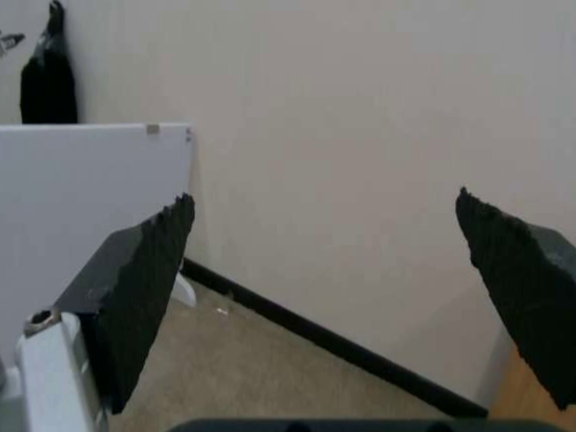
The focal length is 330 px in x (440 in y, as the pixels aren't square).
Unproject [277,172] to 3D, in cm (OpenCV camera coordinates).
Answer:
(-2.8, -9.2, 90.0)

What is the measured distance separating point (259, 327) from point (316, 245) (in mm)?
254

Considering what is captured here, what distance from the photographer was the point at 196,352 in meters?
0.83

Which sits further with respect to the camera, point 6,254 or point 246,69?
point 246,69

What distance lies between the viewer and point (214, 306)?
3.236 ft

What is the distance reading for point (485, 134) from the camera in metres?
0.68

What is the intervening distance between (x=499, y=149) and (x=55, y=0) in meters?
1.36

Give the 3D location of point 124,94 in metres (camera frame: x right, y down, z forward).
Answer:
(-0.528, -0.295, 1.059)

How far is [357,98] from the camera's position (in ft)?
2.55

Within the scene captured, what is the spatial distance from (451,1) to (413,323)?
1.891ft

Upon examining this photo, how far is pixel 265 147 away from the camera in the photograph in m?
0.90

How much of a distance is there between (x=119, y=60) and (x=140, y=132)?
0.38 meters

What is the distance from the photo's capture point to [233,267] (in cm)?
102.4

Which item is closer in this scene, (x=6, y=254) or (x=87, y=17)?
(x=6, y=254)

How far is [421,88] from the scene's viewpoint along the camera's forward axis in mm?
718

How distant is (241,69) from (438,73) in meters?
0.50

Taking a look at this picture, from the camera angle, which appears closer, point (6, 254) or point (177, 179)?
point (6, 254)

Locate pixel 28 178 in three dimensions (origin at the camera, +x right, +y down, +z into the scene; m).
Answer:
(-0.466, -0.050, 0.596)

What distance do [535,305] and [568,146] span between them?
0.75 metres

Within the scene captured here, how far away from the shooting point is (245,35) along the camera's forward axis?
86.1cm

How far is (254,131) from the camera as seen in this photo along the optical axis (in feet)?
2.97
